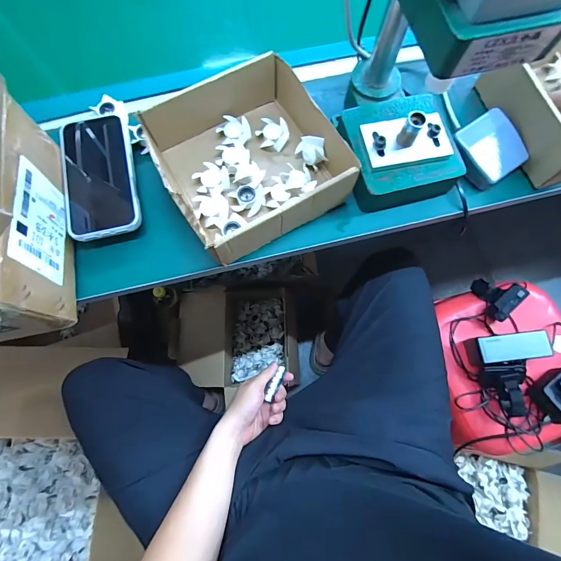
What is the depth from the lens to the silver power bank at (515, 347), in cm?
60.0
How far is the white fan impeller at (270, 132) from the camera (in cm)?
44.7
